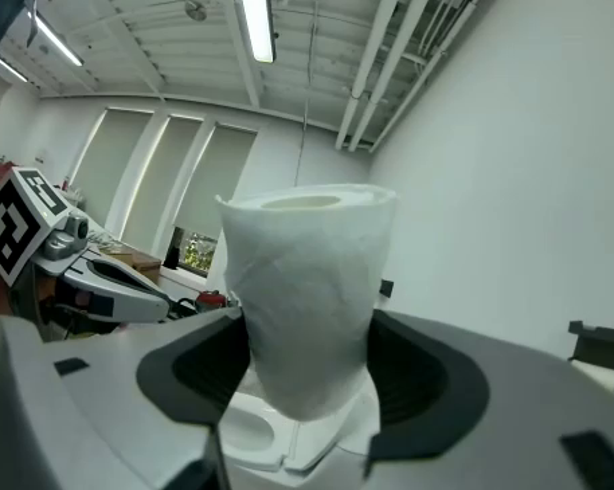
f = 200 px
Between the roll seen at <304, 283> and the point at <216, 279>, the distance is 2.54 m.
Between the point at <245, 121> and the point at <233, 47>, the distance is 1.01 m.
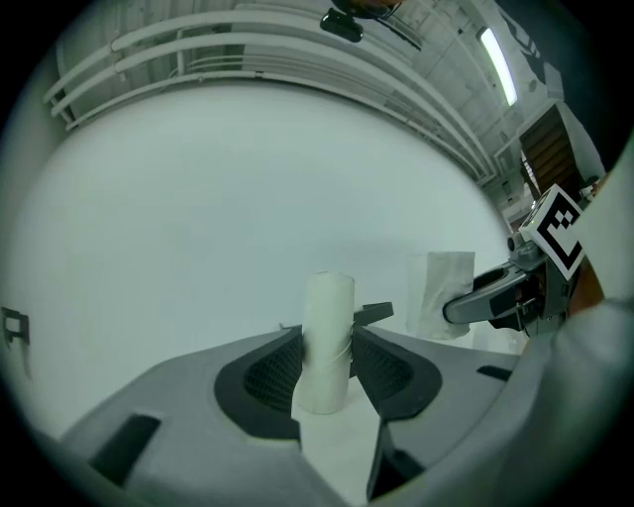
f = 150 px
Between the point at <372, 298> and the cardboard tube seen at <326, 337>, the distance is 0.23 m.
Between the point at <276, 159> and the point at <434, 261>, the distance is 0.45 m.
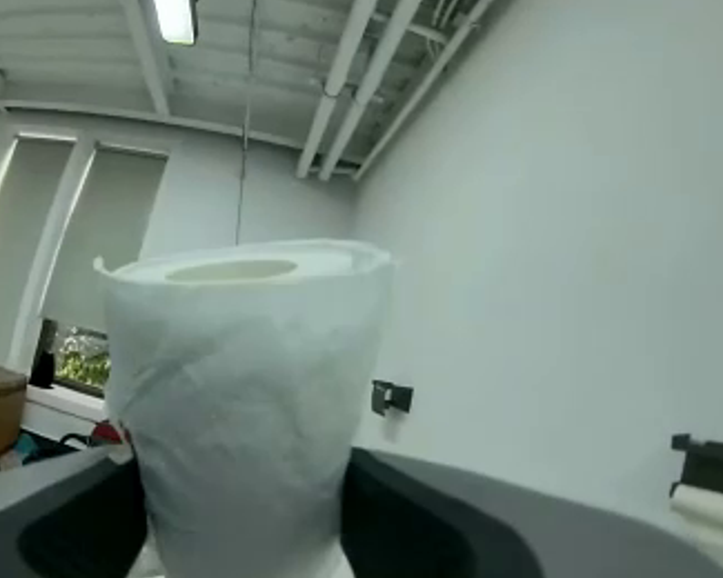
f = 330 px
Between the point at <156, 58> and the roll seen at <241, 427>, the distance is 2.42 m.
Between the point at <285, 92> and the point at <196, 203>, the distance is 1.06 m.
